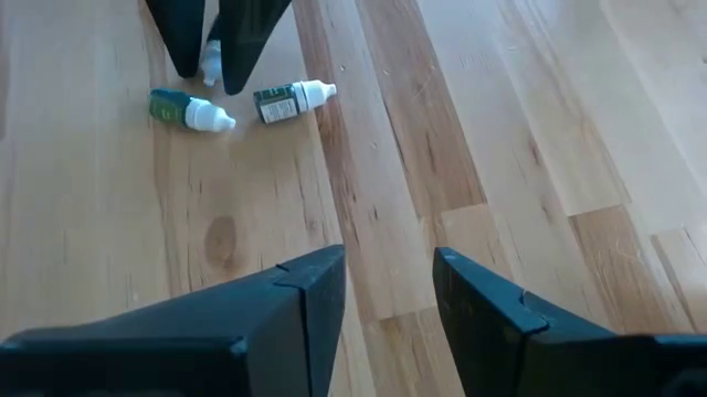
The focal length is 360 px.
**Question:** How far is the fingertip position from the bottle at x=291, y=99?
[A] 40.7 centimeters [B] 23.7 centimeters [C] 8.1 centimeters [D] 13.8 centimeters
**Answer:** [D]

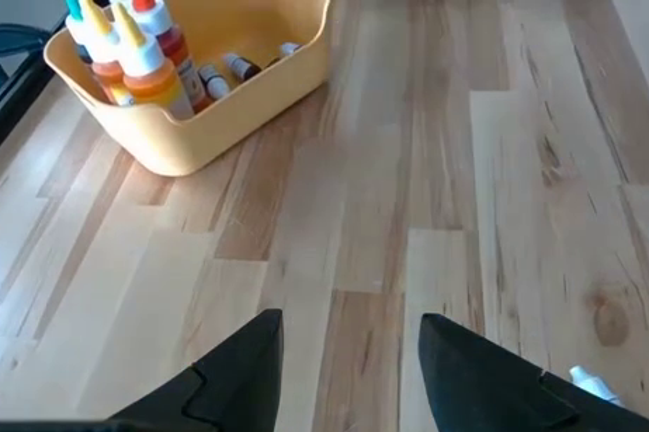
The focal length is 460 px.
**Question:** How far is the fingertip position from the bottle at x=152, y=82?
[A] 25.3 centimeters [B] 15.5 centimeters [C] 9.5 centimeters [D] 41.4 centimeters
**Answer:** [A]

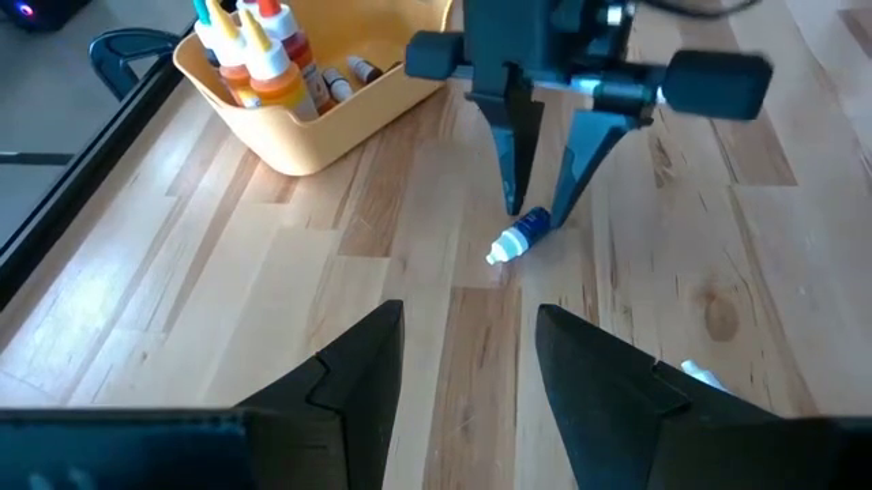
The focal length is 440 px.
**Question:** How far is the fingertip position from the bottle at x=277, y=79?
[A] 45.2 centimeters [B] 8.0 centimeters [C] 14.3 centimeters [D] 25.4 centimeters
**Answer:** [D]

